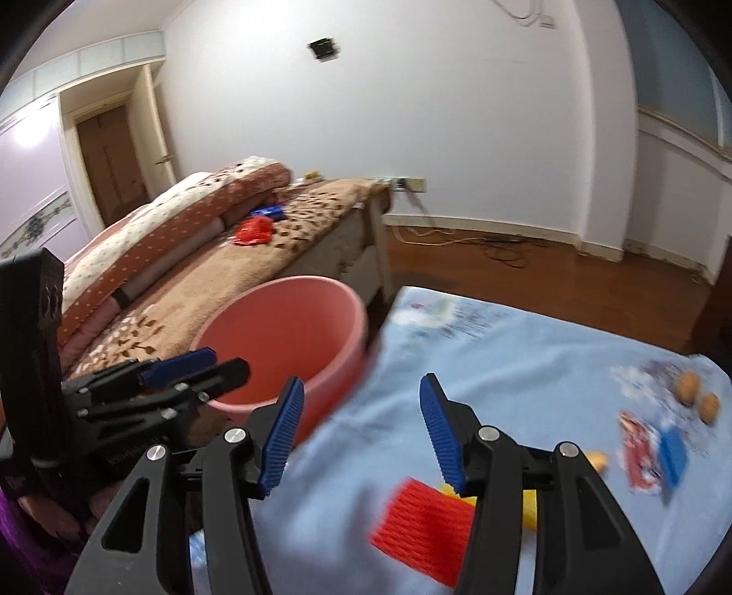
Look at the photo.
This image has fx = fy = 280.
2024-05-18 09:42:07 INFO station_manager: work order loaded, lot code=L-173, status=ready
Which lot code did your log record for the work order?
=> The lot code was L-173.
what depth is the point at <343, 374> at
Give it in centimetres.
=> 26.1 centimeters
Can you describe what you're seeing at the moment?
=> I see a bedroom with a table covered in a light blue cloth and scattered with small items, a big pink basin beside it, and a bed with patterned covers behind, with black and blue gripper jaws in the foreground.
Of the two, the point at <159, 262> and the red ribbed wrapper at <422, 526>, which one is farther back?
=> the point at <159, 262>
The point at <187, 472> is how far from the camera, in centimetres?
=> 6.1 centimeters
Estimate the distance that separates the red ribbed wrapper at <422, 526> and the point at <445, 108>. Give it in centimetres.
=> 169.5 centimeters
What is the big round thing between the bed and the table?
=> It's a pink basin.
